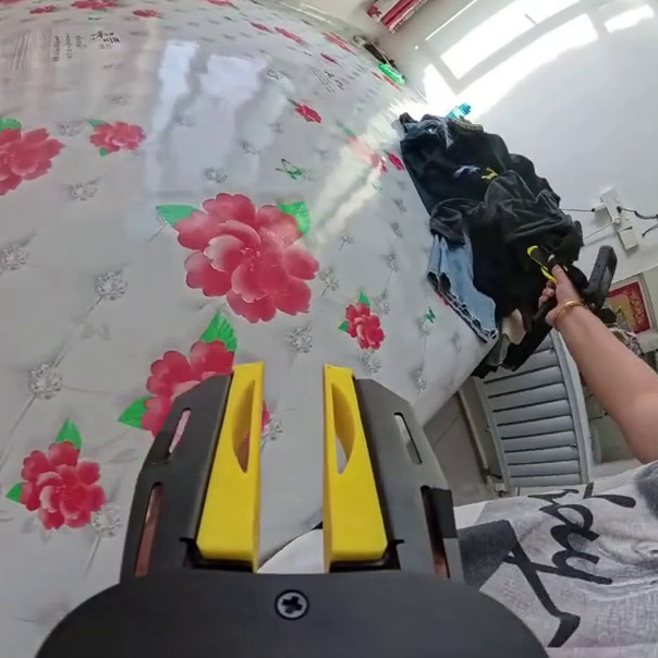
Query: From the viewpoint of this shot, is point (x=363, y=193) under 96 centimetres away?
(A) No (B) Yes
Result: B
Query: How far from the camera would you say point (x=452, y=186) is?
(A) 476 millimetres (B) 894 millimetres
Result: B
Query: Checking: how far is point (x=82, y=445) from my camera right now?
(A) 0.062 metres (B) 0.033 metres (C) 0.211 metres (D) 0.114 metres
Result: C
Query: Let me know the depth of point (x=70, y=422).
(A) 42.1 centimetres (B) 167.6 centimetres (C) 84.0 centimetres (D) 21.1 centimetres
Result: D
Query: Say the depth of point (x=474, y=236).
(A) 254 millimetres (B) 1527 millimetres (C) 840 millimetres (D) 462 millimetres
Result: C
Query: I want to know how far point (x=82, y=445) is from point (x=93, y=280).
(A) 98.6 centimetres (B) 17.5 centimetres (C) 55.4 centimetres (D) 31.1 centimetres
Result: B
